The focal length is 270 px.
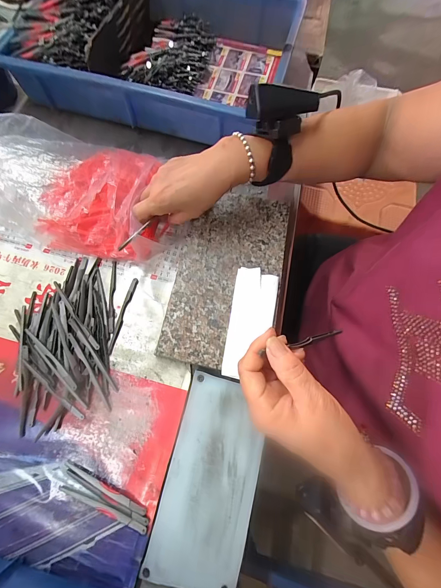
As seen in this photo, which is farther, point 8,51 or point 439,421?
point 8,51

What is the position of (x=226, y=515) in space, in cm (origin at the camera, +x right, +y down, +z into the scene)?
(0.4, 22.8, 27.5)

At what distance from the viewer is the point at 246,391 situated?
0.727 feet

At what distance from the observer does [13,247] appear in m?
0.364

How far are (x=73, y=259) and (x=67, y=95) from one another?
272 millimetres

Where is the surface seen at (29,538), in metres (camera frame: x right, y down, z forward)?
(-0.195, 0.248, 0.257)

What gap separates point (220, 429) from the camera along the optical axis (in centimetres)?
30.0

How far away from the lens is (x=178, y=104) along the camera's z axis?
14.50 inches

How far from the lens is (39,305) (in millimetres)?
341

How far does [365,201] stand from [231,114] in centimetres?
44.3

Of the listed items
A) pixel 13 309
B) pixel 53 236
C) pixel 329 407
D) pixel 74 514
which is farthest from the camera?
pixel 53 236

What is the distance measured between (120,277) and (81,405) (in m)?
0.165

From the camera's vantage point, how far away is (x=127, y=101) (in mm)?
389

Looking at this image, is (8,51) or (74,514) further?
(8,51)

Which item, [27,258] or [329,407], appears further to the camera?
[27,258]

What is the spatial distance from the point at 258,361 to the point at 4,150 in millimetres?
400

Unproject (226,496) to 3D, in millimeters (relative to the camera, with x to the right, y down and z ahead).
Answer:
(4, 214, 280)

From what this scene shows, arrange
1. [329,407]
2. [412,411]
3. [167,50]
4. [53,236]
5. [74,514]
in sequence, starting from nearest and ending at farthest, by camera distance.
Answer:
[329,407], [412,411], [74,514], [53,236], [167,50]

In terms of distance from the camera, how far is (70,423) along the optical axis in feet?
0.973

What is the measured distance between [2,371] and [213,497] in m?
0.288

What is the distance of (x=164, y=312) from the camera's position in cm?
34.6

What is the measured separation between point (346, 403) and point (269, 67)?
0.585m

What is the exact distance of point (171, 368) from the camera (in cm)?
32.3
